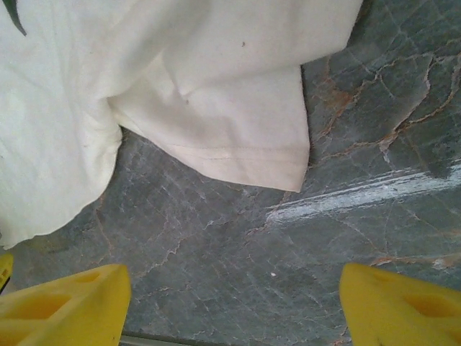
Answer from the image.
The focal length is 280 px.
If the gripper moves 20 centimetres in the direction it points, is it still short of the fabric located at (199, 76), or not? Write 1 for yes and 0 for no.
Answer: 0
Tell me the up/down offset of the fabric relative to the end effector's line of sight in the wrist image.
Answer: Offset is 5.1 centimetres up.
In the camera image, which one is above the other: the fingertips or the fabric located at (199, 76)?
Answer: In the camera image, the fabric located at (199, 76) is above the fingertips.
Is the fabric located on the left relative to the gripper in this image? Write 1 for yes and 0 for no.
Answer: 1
